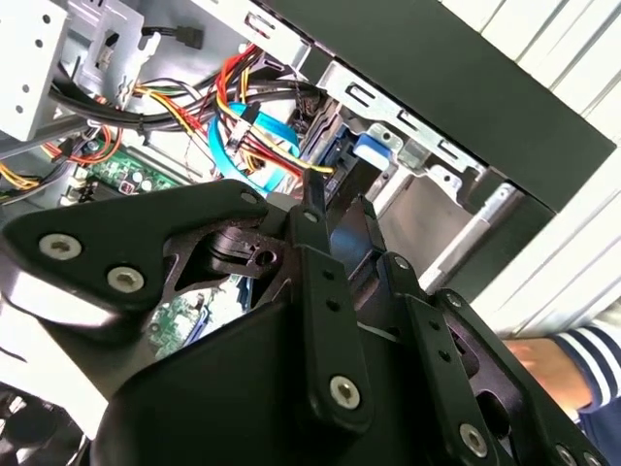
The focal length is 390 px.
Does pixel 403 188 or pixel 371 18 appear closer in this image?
pixel 371 18

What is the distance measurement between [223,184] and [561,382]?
1.380 ft

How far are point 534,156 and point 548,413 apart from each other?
0.361ft

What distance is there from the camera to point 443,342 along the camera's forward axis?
91 mm

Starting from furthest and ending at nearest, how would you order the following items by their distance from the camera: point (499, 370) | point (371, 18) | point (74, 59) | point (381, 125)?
point (74, 59) → point (381, 125) → point (371, 18) → point (499, 370)

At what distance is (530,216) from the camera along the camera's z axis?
6.75 inches

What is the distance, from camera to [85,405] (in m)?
0.06

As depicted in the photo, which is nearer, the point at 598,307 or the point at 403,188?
the point at 403,188

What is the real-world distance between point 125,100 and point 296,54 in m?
0.16

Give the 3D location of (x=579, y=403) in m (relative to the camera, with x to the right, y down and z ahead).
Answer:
(0.275, 0.175, 0.386)

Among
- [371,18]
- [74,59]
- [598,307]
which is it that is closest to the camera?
[371,18]

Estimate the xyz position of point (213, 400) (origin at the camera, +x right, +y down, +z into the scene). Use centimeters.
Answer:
(-1.5, 2.7, 6.0)

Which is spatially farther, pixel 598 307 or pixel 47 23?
pixel 598 307

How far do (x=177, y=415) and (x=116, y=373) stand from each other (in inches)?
0.62

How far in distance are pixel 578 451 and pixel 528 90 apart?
126mm

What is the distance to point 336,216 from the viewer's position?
7.68 inches

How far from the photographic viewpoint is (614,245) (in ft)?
1.22

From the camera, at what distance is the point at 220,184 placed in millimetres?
110

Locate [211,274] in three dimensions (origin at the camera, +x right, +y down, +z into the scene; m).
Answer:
(-0.027, 0.012, 0.107)

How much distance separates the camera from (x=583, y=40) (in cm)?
30.0

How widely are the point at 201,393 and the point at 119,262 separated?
0.091ft

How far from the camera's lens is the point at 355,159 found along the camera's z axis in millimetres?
182

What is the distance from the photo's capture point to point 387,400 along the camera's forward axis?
7.6 cm
